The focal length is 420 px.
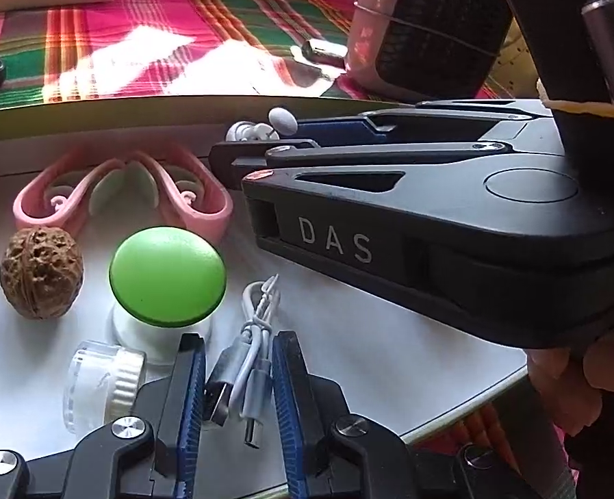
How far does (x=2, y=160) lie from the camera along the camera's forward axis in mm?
135

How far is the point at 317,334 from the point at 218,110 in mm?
100

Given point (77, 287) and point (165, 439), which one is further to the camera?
point (77, 287)

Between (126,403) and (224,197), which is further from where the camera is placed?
(224,197)

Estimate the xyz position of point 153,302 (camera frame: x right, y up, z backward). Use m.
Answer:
(-0.040, -0.014, -0.105)

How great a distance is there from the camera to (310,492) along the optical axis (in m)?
0.07

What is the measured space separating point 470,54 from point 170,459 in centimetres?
30.3

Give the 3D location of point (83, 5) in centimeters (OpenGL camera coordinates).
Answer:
(-17.0, 19.6, -26.0)

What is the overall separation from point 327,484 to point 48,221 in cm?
11.5

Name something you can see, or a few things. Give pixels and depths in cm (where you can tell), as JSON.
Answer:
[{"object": "coiled white USB cable", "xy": [247, 376]}, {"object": "walnut", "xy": [41, 272], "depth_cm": 10.5}, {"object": "clear cap", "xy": [103, 378]}]

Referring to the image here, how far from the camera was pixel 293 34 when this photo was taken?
326 mm

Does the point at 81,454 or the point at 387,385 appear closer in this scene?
the point at 81,454

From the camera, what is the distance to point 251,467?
0.381 ft

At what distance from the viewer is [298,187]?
0.286 feet

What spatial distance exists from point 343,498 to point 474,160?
0.227 feet

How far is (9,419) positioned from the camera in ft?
0.31

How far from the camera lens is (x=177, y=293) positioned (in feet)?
0.36

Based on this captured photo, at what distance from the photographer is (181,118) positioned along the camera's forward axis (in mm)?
164
